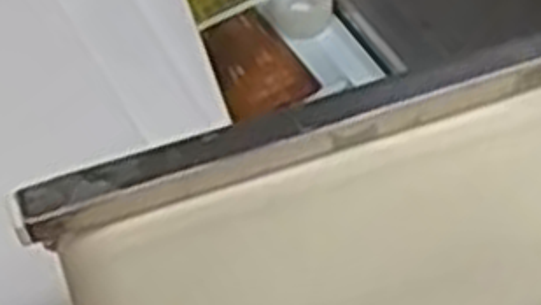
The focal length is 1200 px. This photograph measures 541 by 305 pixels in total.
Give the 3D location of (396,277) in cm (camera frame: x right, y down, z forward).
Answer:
(4.6, 4.6, 43.9)

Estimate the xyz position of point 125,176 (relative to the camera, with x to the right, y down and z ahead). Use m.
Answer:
(-0.053, 0.009, 0.447)

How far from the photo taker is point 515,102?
1.572 feet

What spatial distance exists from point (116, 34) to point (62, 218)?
0.30 meters

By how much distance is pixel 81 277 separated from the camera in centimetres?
45.7

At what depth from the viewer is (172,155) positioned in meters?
0.45

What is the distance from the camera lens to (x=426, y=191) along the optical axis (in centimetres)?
46.1

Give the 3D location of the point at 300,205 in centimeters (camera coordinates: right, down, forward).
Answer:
(1.1, 2.0, 45.7)

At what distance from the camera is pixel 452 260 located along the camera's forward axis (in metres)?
0.44

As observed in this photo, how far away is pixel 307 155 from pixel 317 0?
33.4 centimetres

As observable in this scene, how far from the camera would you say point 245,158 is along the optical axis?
1.494 feet

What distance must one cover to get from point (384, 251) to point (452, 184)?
4.2 centimetres

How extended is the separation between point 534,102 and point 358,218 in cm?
9.1

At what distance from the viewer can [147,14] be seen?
0.73m

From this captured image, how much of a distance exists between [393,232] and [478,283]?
1.48 inches

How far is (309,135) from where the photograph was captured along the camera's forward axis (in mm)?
460

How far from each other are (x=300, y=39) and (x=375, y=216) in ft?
1.14

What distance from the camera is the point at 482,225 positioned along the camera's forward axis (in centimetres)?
45.4
